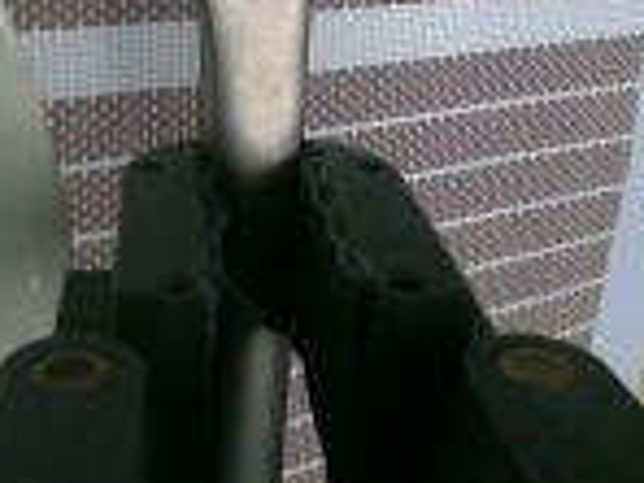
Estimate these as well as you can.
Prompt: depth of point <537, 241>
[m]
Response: It's about 0.233 m away.

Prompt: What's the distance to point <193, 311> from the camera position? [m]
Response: Point <193, 311> sits about 0.074 m away.

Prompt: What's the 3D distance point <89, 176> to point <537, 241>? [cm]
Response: My estimate is 11.9 cm.

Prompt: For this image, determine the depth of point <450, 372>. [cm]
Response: About 7.7 cm from the camera.

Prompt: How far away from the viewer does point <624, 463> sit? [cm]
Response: 6.6 cm.

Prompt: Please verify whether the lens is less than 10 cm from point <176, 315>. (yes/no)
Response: Yes

